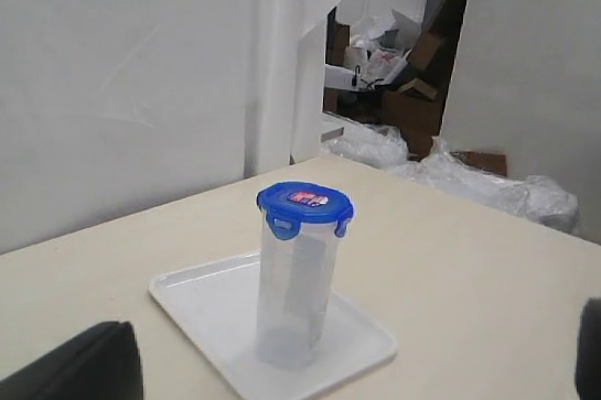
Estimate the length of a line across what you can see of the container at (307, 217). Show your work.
Real size ≈ 18.8 cm
Edge pixels: (304, 366), (305, 183)
Size in pixels = √((305 − 304)² + (366 − 183)²) = 183 px
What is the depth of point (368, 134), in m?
1.952
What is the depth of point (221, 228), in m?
0.817
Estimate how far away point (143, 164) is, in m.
0.829
